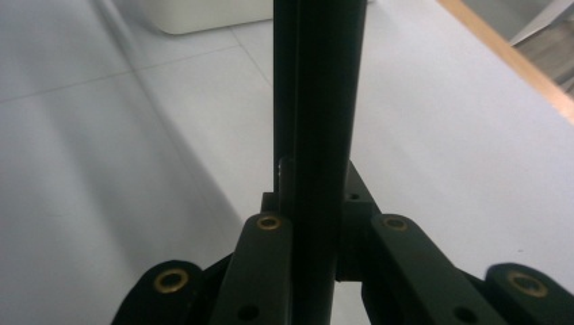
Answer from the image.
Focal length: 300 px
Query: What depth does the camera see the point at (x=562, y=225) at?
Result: 25.2 cm
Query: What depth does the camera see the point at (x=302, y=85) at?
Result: 6.2 cm
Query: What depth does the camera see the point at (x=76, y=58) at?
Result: 21.2 cm
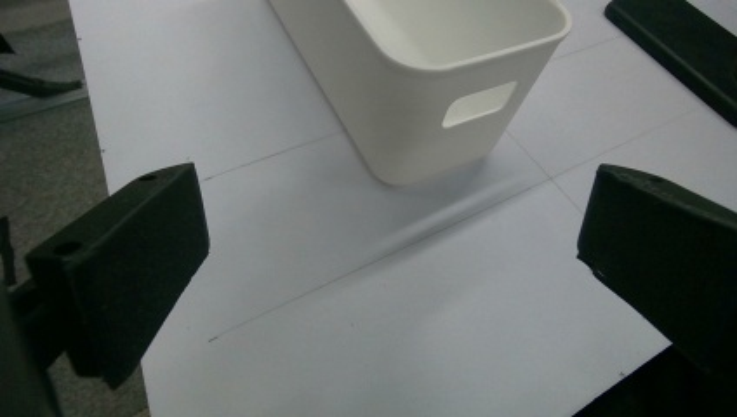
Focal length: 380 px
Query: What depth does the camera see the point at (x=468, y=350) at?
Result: 18.4 cm
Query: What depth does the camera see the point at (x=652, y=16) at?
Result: 33.5 cm
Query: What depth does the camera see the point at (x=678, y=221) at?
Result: 6.5 cm
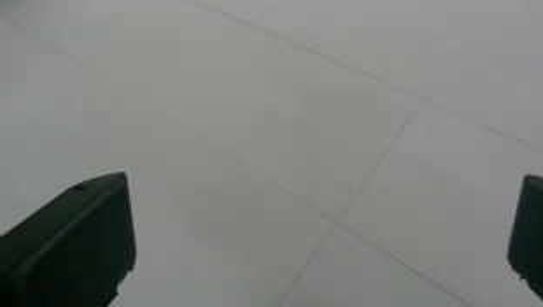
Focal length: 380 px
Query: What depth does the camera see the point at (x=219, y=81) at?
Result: 25.1 cm
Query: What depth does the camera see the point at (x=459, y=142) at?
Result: 20.2 cm
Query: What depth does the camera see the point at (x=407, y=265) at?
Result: 17.3 cm
